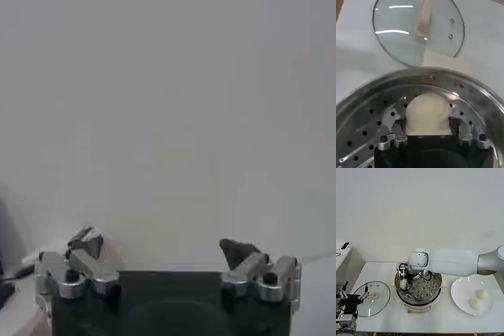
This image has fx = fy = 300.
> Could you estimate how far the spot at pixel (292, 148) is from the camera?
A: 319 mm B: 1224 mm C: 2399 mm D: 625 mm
D: 625 mm
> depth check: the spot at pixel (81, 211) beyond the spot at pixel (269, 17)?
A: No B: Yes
B: Yes
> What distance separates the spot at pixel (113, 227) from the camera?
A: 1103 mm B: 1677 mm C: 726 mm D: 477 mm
C: 726 mm
